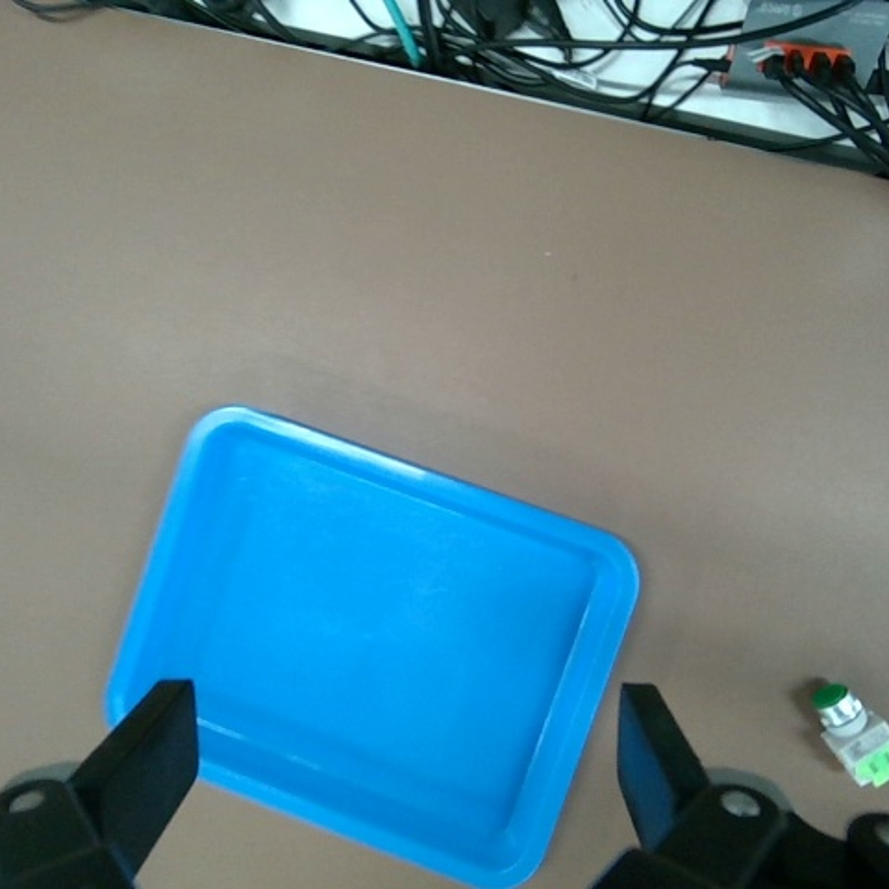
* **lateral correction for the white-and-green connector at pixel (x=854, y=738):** Right.
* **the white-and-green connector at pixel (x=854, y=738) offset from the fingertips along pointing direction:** 299 mm.
